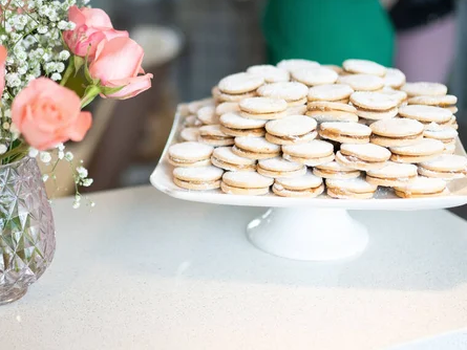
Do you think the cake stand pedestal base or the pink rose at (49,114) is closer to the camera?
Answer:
pink rose
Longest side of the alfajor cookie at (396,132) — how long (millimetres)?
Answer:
52
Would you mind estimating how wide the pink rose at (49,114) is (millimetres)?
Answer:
65
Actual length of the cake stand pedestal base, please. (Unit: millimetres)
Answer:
128
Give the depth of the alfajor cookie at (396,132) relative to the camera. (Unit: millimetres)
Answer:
1116
